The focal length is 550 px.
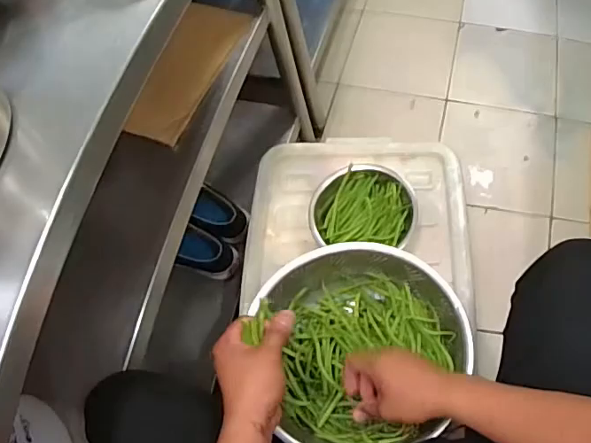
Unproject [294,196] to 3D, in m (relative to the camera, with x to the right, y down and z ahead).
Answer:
(-0.001, -0.046, 1.003)

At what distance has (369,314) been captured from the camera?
770mm

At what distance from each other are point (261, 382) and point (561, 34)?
142.3 centimetres

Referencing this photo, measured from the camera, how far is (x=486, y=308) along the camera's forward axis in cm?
116.9

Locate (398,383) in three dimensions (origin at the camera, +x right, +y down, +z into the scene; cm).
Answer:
(10.9, 18.4, 59.1)

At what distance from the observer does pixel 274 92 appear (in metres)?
1.301

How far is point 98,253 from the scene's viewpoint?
2.663 ft

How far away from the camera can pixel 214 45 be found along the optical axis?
89.5cm

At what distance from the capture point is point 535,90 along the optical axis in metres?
1.385

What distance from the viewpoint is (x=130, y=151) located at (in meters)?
0.878

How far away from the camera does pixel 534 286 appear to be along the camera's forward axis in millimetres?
663

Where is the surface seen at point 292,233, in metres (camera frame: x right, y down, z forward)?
(-0.006, 0.022, 0.977)

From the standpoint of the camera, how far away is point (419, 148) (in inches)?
39.23

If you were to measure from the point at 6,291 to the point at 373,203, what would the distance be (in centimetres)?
63.0
